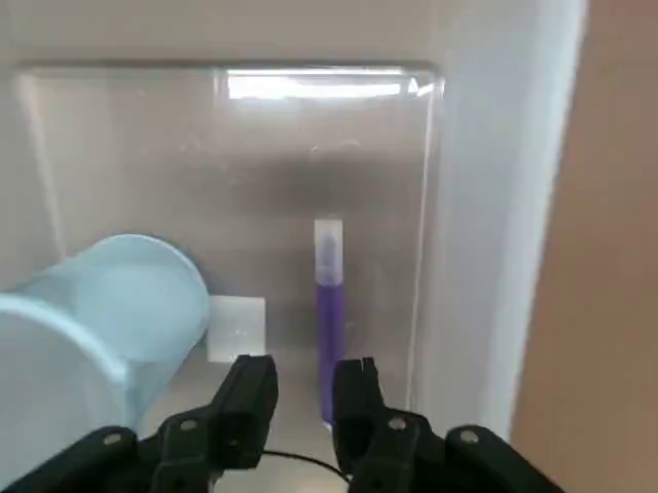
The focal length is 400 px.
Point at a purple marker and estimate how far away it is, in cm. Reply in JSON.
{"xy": [327, 228], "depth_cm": 22.7}
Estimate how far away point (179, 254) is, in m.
0.23
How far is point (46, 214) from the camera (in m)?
0.22
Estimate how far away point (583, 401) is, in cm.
26.0
